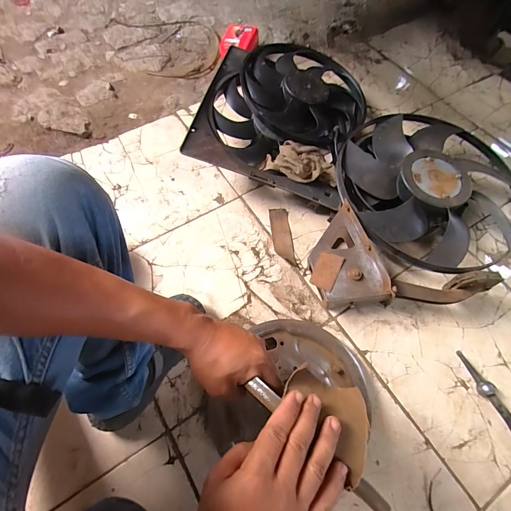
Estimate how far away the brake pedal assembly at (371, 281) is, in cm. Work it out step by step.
Edges: (339, 207), (500, 282)
Real size ≈ 40.5 cm
Size in pixels = √((500 - 339)² + (282 - 207)²) = 178 px
Focal length ≈ 300 px
Depth = focal length · real size / size in pixels = 300 · 40.5 / 178 = 68.3 cm
